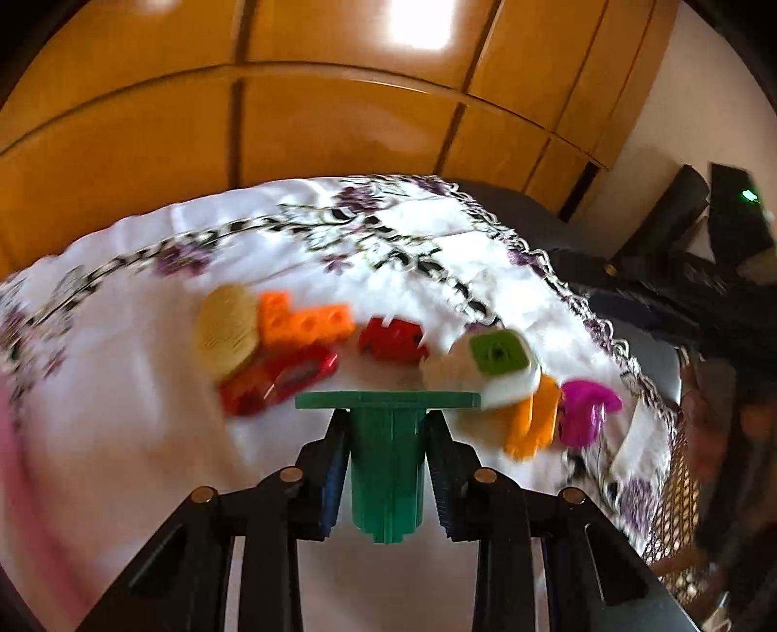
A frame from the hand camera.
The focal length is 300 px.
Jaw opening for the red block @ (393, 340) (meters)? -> About 0.031 m
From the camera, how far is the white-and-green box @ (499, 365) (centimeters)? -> About 17.1 cm
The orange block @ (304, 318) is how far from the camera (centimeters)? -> About 18.9 cm
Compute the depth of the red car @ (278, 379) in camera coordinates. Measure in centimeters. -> About 15.6 cm
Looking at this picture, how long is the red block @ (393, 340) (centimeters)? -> About 4.7 cm
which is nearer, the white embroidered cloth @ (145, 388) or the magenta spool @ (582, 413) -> The white embroidered cloth
